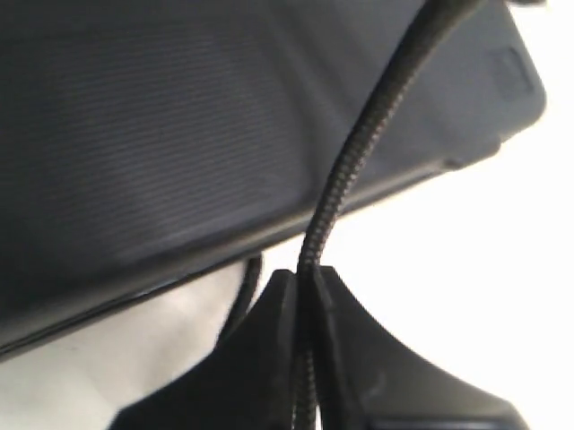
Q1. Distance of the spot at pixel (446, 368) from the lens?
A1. ~20.0cm

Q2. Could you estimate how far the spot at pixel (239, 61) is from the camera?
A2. ~12.5cm

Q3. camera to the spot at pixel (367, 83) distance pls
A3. ~14.1cm

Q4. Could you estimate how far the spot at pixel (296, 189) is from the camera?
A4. ~12.6cm

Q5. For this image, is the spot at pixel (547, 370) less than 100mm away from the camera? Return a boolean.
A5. false

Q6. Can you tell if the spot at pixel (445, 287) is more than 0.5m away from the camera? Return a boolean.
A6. false

